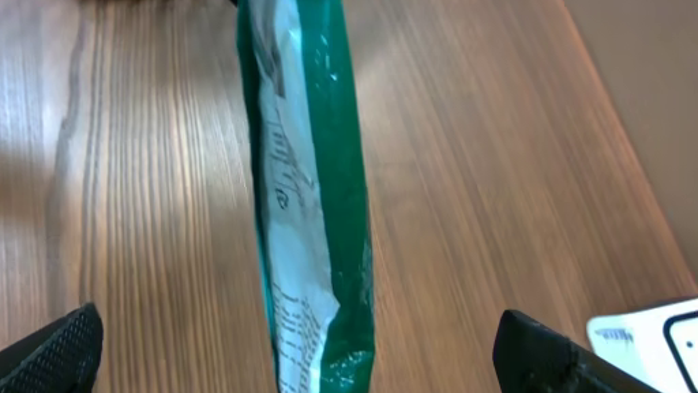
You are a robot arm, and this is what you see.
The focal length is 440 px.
You're looking through the wrist camera. How would you move to aim straight at the green packet? Use inches. -> Left by 0.0 inches; up by 2.0 inches.
If the gripper moves 0.7 inches in the direction it points, is it still short of the green packet, or not? Return a boolean. -> True
